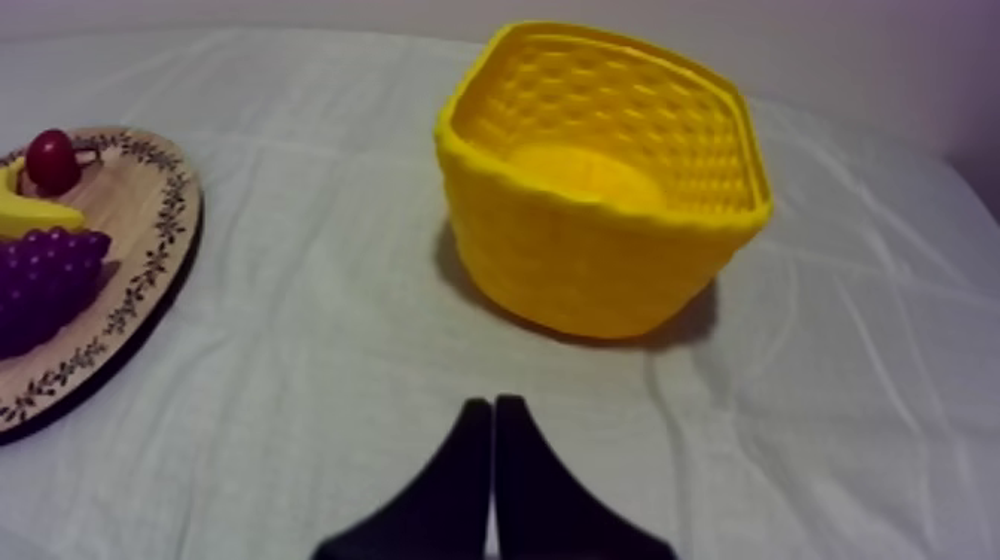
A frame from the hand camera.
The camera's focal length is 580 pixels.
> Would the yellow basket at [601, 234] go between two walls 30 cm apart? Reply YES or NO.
YES
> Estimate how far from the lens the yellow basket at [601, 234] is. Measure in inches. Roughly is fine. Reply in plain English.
In camera coordinates, the yellow basket at [601, 234] has a depth of 10 in.
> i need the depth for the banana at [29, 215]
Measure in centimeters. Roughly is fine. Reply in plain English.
The banana at [29, 215] sits 29 cm from the camera.
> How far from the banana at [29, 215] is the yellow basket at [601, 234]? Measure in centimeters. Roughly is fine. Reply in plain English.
Between the yellow basket at [601, 234] and the banana at [29, 215], the distance is 38 cm.
